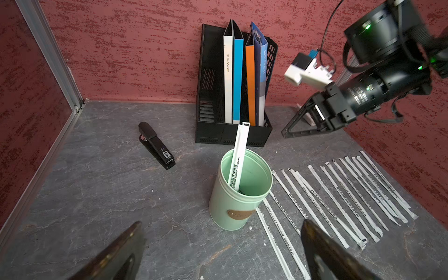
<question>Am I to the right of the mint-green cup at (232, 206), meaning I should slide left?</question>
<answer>no</answer>
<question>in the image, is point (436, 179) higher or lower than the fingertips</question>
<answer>In the image, point (436, 179) appears higher than the fingertips.</answer>
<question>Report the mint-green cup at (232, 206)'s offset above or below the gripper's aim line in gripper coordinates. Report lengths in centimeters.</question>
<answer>Move 15.3 centimeters down.</answer>
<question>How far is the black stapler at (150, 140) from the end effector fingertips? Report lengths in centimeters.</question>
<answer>The black stapler at (150, 140) is 40.6 centimeters away.</answer>
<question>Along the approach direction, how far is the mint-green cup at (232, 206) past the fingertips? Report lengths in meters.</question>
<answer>Something like 0.148 meters.</answer>
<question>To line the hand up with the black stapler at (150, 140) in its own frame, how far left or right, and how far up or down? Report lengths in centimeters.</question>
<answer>The gripper should go 20.3 centimeters left and 11.7 centimeters down.</answer>
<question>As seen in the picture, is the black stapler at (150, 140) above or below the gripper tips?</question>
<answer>In the picture, the black stapler at (150, 140) is above the gripper tips.</answer>
